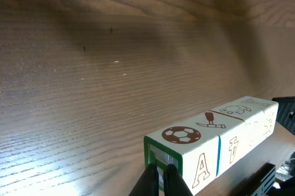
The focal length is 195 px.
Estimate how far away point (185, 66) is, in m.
0.300
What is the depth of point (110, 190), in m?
0.241
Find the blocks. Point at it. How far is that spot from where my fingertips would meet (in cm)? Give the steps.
Where the fingertips would meet: at (159, 173), depth ≈ 9.5 cm
Blocks: at (226, 140), depth ≈ 11.1 cm
Ahead = object depth - fingertip depth = 11.1 - 9.5 = 1.6 cm
Right of the fingertips ≈ 3.8 cm
Down from the fingertips ≈ -1.3 cm
Straight-line distance = √(ahead² + right² + down²) = √(1.6² + 3.8² + (-1.3)²) = 4.3 cm
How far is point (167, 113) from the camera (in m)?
0.287
